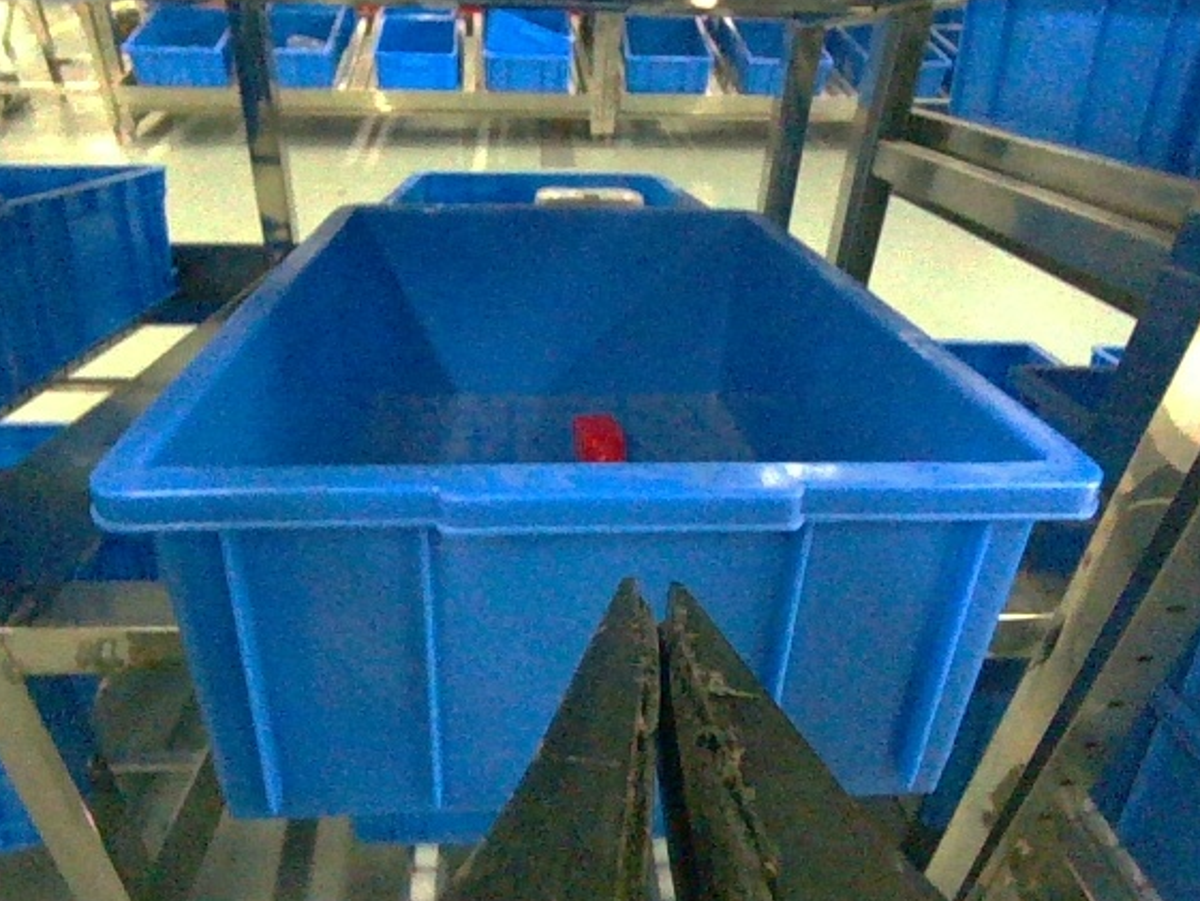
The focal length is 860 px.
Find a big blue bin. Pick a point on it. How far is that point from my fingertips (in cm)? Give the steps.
Where the fingertips would meet: at (645, 603), depth ≈ 10.1 cm
Big blue bin: at (392, 553), depth ≈ 29.2 cm
Forward = object depth - fingertip depth = 29.2 - 10.1 = 19.1 cm
Right of the fingertips ≈ -7.0 cm
Down from the fingertips ≈ 2.6 cm
Straight-line distance = √(forward² + right² + down²) = √(19.1² + (-7.0)² + 2.6²) = 20.5 cm
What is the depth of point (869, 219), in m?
1.10
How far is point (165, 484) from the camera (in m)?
0.28
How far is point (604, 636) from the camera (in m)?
0.09
